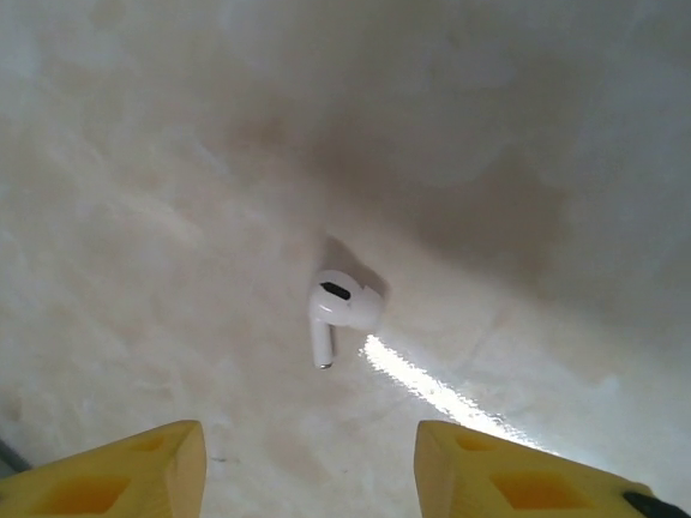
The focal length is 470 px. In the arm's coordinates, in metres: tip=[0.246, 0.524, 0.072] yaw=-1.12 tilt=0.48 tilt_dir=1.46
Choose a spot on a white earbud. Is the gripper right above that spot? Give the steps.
White earbud: pixel (342, 308)
Where the gripper would land: (383, 346)
Offset right in the picture ~ -0.010 m
Offset up in the picture ~ 0.014 m
Picture right, in the arm's axes = (cos(yaw), sin(yaw)) = (cos(-1.12), sin(-1.12)) = (0.436, -0.900)
Picture up, in the arm's axes = (-sin(yaw), cos(yaw)) = (0.900, 0.436)
Move = offset right * picture right + offset up * picture up = -0.010 * (0.436, -0.900) + 0.014 * (0.900, 0.436) = (0.008, 0.015) m
Target = tip + move = (0.246, 0.524) + (0.008, 0.015) = (0.254, 0.539) m
Distance to move = sqrt(0.008**2 + 0.015**2) = 0.017 m
Lined up (within 0.02 m)? 0.017 < 0.02, so yes
